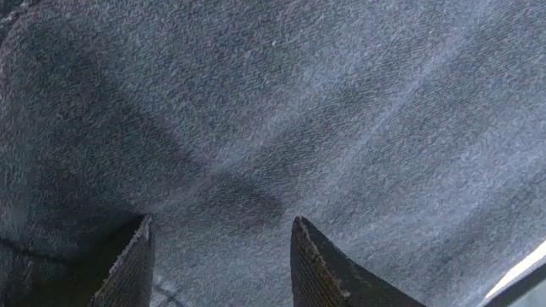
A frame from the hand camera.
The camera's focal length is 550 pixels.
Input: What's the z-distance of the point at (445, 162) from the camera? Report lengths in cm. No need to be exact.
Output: 18 centimeters
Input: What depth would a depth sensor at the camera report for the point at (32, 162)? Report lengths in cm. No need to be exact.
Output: 11 centimeters
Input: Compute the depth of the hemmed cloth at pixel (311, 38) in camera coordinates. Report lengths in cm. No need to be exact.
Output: 13 centimeters
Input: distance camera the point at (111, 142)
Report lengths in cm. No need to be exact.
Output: 12 centimeters
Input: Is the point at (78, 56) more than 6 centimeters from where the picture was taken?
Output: yes
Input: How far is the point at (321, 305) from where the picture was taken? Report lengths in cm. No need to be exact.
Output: 10 centimeters
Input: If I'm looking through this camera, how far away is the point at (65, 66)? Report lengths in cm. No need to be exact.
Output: 11 centimeters
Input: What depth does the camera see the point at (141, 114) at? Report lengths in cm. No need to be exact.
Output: 12 centimeters
